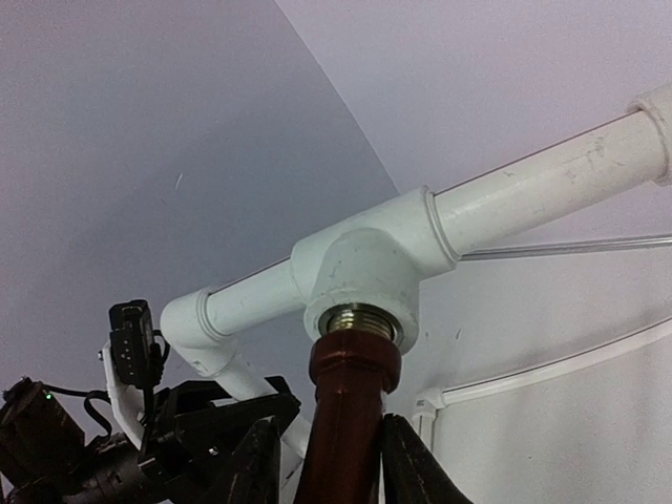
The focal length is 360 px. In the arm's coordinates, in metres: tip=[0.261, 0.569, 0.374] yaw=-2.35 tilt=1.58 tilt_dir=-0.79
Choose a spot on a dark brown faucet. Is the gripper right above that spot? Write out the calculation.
Dark brown faucet: at (352, 419)
Going straight down, the gripper lands at: (336, 433)
Error right in the image ≈ 0.011 m
Error up in the image ≈ -0.005 m, ignoring height (the point only appears above the landing spot because of the viewpoint)
Image right, in the arm's axes = (cos(yaw), sin(yaw)) = (cos(-2.35), sin(-2.35)) = (-0.703, -0.711)
Image up, in the arm's axes = (-sin(yaw), cos(yaw)) = (0.711, -0.703)
Move = error right × image right + error up × image up = 0.011 × (-0.703, -0.711) + (-0.005) × (0.711, -0.703) = (-0.011, -0.004) m
Target = tip + move = (0.261, 0.569) + (-0.011, -0.004) = (0.250, 0.565) m
Distance to move = √((-0.011)² + (-0.004)²) = 0.012 m
Lined up (within 0.02 m)? 0.012 < 0.02, so yes
